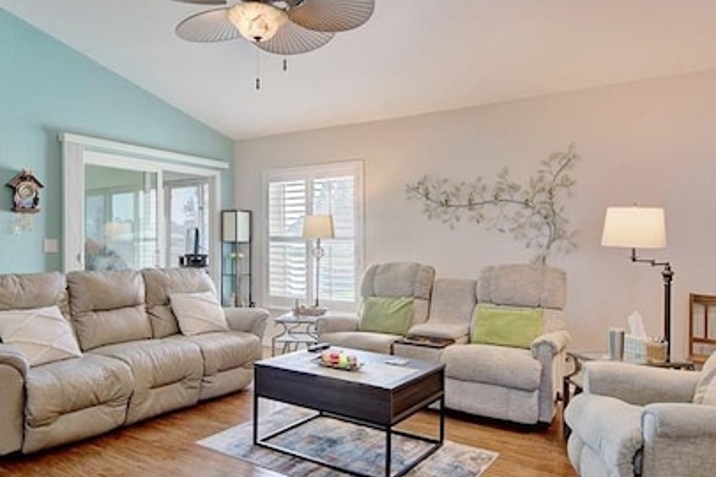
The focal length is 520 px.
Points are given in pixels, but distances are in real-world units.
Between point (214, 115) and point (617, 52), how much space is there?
397 cm

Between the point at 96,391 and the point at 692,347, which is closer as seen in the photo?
the point at 96,391

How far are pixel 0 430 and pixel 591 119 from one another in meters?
4.60

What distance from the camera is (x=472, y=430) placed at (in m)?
3.55

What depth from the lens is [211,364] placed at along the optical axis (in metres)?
3.89

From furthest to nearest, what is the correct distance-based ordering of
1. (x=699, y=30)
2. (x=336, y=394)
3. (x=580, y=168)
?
(x=580, y=168) > (x=699, y=30) > (x=336, y=394)

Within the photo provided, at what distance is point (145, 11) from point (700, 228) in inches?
176

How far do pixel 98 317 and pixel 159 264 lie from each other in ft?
6.36

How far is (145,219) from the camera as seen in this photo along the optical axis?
5.49m

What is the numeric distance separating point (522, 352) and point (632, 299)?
44.9 inches

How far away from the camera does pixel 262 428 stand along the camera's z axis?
3449mm

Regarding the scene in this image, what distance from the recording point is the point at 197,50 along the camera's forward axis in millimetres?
4468

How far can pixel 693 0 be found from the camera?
3199 millimetres

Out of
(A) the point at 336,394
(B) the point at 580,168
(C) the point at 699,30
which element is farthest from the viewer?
(B) the point at 580,168

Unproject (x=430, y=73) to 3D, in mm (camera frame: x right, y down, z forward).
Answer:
(594, -1372, 4393)

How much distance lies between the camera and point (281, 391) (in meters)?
3.07

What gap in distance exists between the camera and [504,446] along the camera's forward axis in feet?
10.7

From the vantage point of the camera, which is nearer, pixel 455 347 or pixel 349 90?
pixel 455 347

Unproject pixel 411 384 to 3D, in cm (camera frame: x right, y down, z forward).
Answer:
(29, 80, 288)

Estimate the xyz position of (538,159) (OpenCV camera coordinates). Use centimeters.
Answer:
(152, -67, 454)

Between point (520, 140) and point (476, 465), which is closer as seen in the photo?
point (476, 465)

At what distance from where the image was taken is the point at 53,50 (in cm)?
459

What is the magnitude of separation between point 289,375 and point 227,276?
3426 mm
